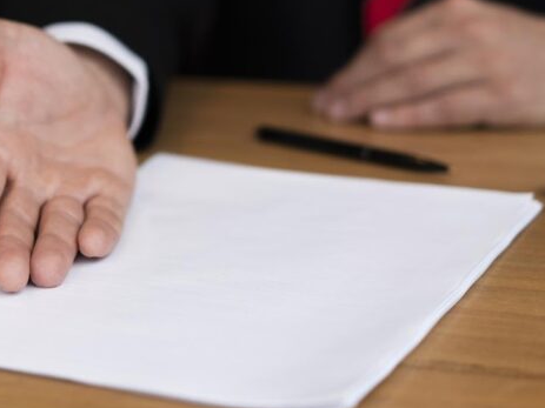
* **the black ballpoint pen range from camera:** 126.4 cm
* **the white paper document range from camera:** 103.0 cm
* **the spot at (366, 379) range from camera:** 93.4 cm
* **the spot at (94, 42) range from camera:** 133.8 cm
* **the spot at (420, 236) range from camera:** 110.5 cm
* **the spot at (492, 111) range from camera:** 133.4 cm
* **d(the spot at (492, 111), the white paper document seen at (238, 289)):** 36.0 cm
